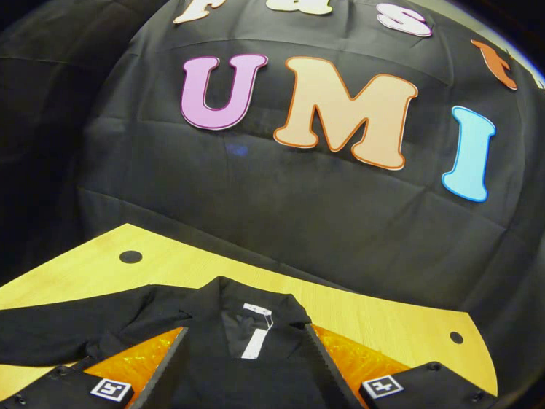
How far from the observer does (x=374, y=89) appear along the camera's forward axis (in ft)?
1.771

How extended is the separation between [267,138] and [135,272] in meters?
0.500

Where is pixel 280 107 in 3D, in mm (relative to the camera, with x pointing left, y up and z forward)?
(-30, 306, 619)

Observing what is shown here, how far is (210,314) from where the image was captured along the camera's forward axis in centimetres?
33.1

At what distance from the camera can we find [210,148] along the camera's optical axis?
2.232 feet

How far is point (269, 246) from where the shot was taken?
2.252ft

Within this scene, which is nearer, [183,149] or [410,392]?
[410,392]

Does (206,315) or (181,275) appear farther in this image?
(181,275)

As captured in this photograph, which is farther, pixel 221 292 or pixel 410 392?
pixel 221 292

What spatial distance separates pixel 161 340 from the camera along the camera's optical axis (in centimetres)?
10.1

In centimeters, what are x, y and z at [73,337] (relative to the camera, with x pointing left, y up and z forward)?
(26.8, -19.0, 18.7)

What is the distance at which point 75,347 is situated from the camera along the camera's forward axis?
0.173m

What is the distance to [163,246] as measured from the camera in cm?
51.4

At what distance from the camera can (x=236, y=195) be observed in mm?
687

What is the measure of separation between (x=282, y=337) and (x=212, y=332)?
108mm

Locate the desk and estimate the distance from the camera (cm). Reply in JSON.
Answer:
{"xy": [387, 318], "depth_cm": 41.6}

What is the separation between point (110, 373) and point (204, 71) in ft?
2.718

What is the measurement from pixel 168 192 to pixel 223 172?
0.687 ft
